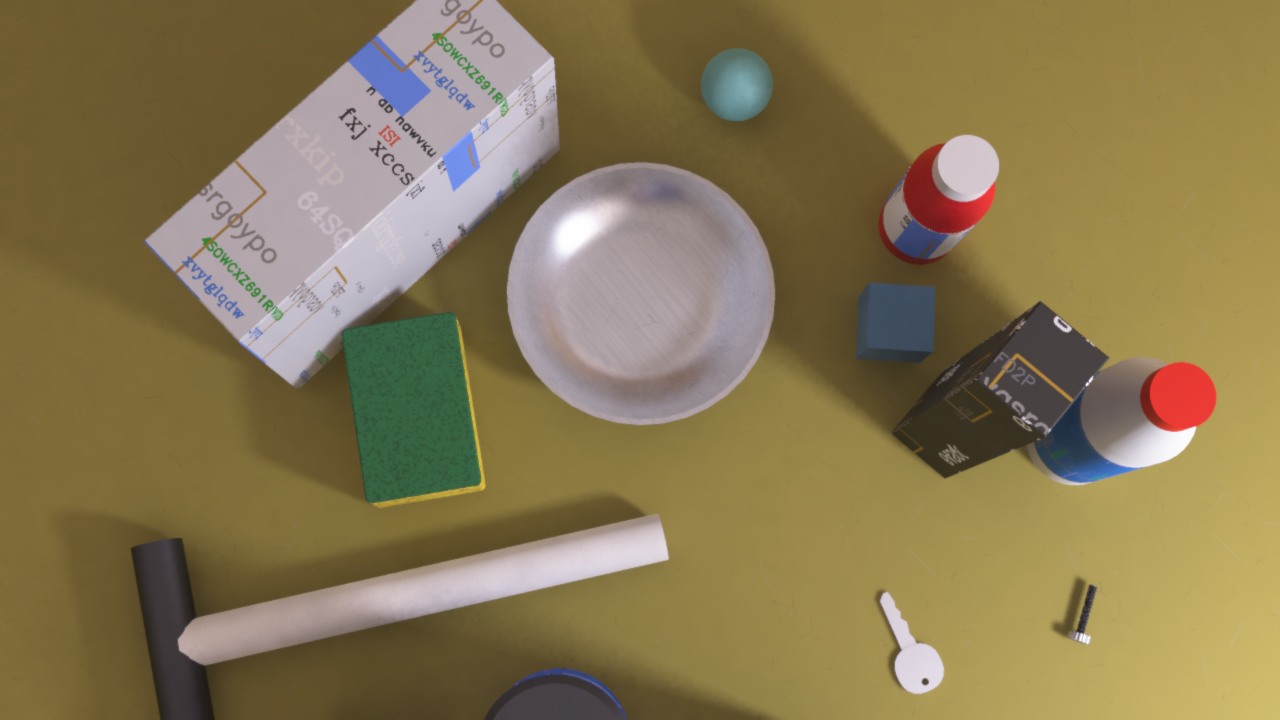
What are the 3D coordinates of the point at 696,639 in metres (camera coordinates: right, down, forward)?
(0.030, 0.149, 0.840)

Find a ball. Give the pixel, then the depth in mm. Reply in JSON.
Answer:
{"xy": [736, 84], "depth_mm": 852}

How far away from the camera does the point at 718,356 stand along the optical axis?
2.800ft

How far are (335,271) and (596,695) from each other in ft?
0.76

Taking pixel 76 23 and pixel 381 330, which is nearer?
pixel 381 330

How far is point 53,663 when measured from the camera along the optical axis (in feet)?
2.71

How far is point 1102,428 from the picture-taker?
0.74 m

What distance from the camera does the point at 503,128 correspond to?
76.6cm

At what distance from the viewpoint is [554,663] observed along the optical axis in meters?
0.83

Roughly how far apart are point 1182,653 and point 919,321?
229mm

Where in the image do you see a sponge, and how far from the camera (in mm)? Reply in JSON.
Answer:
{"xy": [413, 410], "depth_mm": 818}

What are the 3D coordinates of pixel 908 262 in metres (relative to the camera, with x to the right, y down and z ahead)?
(0.150, -0.054, 0.876)

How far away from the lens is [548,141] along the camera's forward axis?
2.787ft

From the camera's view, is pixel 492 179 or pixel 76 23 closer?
pixel 492 179

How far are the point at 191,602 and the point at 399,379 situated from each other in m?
0.16

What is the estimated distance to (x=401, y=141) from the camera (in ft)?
2.39

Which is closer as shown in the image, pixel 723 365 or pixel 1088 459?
pixel 1088 459

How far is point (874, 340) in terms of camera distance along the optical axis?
83.4 centimetres

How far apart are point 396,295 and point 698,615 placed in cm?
23.8
